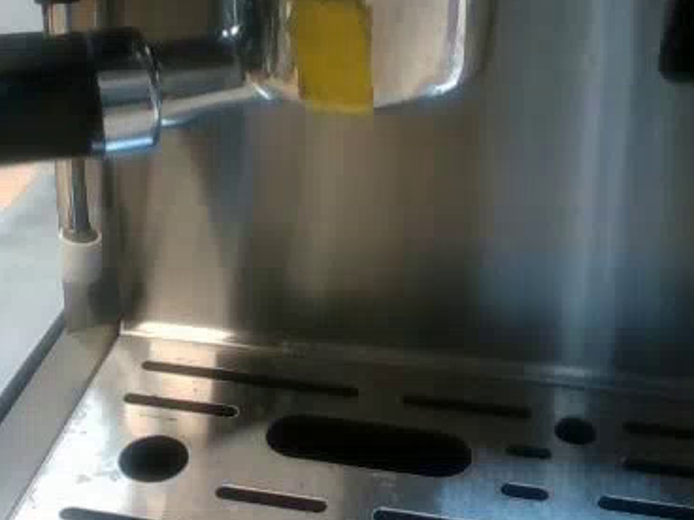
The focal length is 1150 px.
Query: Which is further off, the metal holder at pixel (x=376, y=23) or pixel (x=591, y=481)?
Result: pixel (x=591, y=481)
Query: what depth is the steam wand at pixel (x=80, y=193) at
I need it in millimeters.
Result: 327mm
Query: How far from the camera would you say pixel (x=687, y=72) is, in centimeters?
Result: 22.2cm
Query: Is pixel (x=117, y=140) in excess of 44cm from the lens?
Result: no
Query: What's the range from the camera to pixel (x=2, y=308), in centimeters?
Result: 37.9cm
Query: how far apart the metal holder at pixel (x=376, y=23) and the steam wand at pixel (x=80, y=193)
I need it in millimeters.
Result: 131mm
